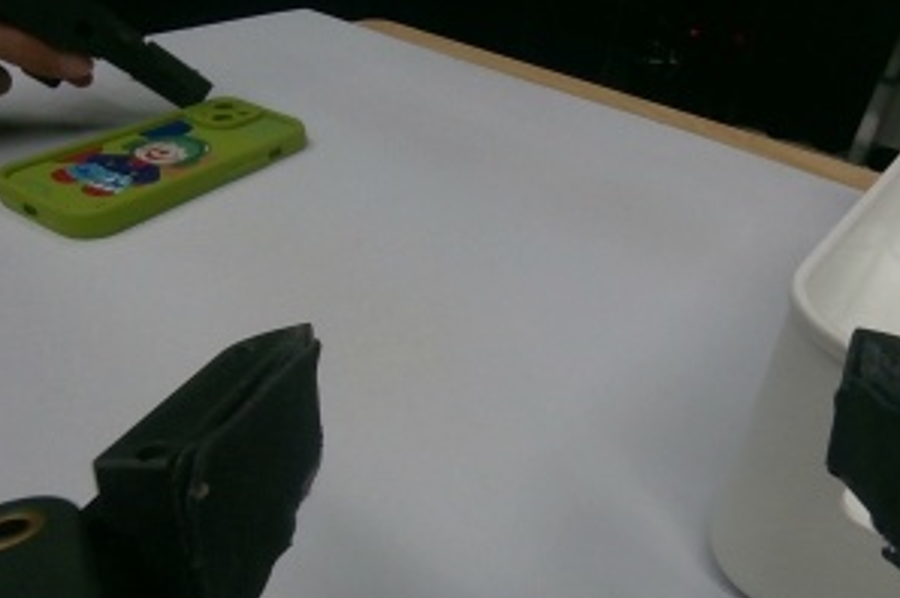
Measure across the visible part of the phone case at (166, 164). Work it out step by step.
Physical size ≈ 15.2 cm
Edge pixels: (18, 212), (300, 122)
Size in pixels = √((300 − 18)² + (212 − 122)²) = 296 px
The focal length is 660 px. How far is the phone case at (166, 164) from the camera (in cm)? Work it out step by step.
Depth = focal length × physical size / size in pixels = 660 × 15.2 / 296 = 33.9 cm
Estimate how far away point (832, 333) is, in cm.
12.9
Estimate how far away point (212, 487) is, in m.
0.065
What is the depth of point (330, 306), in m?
0.279
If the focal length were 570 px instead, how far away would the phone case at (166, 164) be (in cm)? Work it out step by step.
Depth = focal length × physical size / size in pixels = 570 × 15.2 / 296 = 29.3 cm
